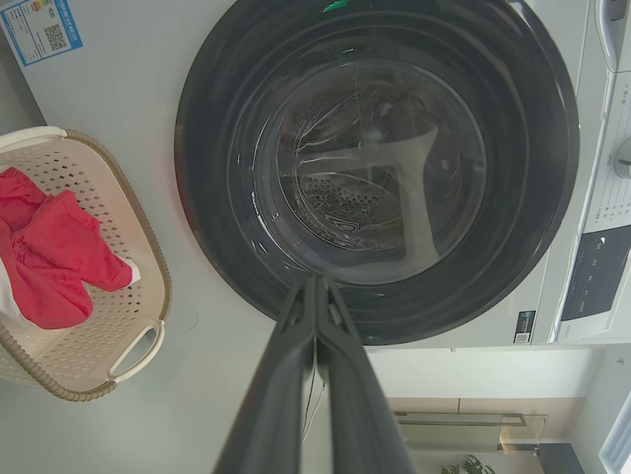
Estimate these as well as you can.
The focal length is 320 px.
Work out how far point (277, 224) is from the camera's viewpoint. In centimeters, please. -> About 46.9 centimeters.
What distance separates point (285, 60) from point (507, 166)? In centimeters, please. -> About 26.8 centimeters.
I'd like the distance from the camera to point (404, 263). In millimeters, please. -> About 449 millimeters.
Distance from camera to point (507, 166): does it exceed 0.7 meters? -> Nope.
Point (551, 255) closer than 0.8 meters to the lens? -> Yep.
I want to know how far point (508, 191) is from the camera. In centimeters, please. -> About 35.0 centimeters.
